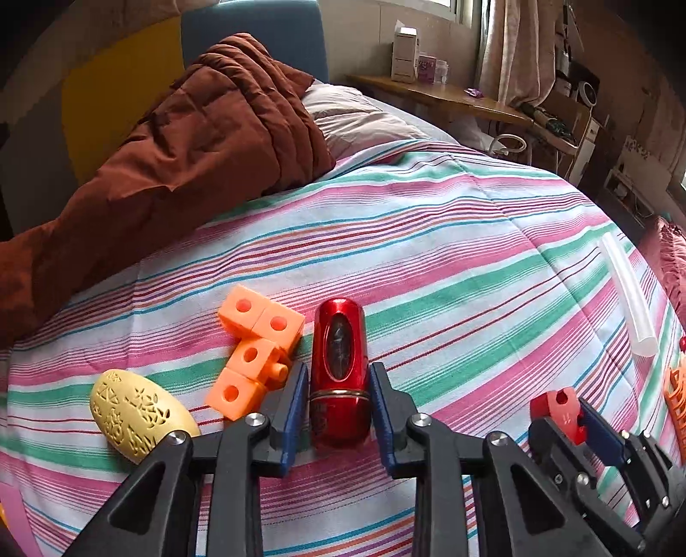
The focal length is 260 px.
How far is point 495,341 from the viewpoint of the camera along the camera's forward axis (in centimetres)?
13.5

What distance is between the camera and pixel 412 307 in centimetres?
14.8

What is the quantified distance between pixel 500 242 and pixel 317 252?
15.0cm

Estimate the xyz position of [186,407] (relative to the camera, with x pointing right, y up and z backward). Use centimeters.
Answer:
(-7.7, -5.5, -11.1)

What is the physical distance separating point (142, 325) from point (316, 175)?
0.670 feet

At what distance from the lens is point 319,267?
163 mm

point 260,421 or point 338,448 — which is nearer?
point 260,421

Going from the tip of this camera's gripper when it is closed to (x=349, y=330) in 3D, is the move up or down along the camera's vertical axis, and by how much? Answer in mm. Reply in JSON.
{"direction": "up", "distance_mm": 20}

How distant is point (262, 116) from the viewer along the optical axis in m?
0.194

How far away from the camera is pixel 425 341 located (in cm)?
13.6

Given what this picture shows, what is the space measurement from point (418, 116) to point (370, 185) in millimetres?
557

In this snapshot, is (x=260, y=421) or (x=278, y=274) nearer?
(x=260, y=421)

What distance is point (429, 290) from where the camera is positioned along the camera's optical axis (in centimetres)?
15.5

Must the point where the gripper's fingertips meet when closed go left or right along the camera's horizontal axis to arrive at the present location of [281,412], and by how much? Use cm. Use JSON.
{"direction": "left", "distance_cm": 1.9}

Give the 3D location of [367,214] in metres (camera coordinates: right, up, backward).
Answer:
(0.023, 0.066, -0.194)

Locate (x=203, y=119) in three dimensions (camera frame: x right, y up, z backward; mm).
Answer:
(-126, 170, -182)

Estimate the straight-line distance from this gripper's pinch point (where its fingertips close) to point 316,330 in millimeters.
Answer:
24

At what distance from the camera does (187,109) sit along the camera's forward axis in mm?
187

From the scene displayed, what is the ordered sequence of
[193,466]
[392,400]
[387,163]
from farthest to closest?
[387,163]
[392,400]
[193,466]

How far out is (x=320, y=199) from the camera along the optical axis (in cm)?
20.1

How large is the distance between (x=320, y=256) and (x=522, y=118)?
3.170 ft

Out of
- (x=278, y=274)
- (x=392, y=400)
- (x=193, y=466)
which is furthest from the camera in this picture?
(x=278, y=274)

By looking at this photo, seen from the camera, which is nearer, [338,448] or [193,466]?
[193,466]

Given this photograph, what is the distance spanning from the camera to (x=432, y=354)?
0.434 feet

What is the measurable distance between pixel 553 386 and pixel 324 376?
5.54 inches

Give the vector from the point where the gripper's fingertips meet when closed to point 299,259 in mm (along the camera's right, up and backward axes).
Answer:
(-24, 60, -35)

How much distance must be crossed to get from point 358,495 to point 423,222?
18.4 cm
